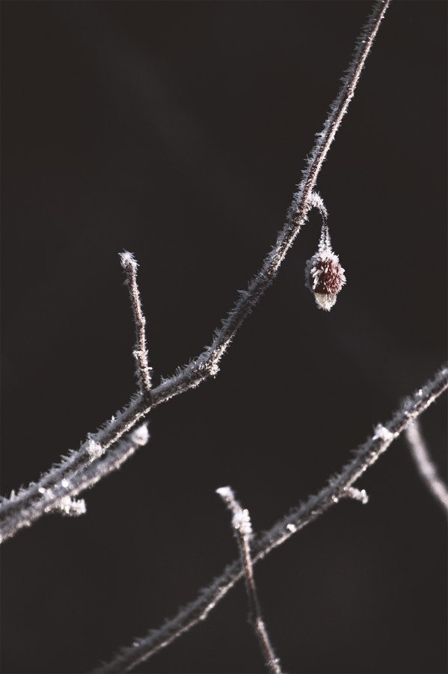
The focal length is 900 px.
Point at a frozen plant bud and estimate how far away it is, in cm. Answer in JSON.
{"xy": [324, 273], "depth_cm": 21.8}
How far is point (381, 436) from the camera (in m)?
0.216
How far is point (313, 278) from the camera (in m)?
0.219
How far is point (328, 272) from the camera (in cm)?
21.8
